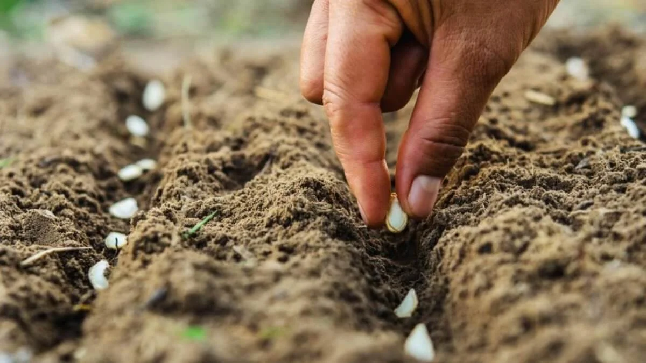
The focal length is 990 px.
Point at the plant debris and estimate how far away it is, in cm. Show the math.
Pixel: (48, 253)
Endpoints: (20, 263), (91, 247)
Apparent size = √((91 − 20)² + (263 − 247)²) = 73 px
Actual size ≈ 2.5 cm
Distance = focal length × actual size ÷ apparent size = 990 × 2.5 ÷ 73 = 33.9 cm
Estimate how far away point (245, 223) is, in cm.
35.1
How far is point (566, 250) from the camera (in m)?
0.305
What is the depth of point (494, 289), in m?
0.304
